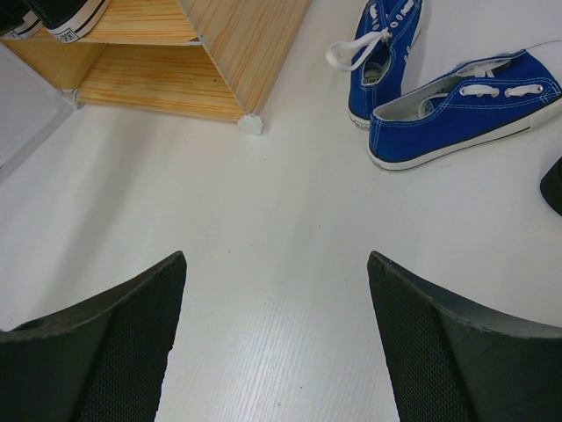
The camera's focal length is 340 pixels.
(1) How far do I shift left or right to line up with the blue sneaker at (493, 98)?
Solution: Right 23.4 centimeters
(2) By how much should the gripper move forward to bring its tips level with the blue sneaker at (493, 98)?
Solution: Around 24.8 centimeters
